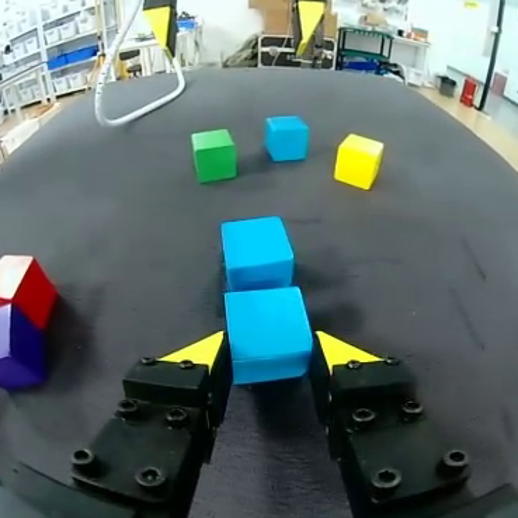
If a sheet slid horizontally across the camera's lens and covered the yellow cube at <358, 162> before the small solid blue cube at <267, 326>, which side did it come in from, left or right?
right

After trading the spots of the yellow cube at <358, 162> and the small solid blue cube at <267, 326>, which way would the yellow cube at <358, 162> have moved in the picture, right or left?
left

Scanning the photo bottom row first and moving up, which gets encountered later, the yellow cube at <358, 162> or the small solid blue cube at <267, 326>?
the yellow cube

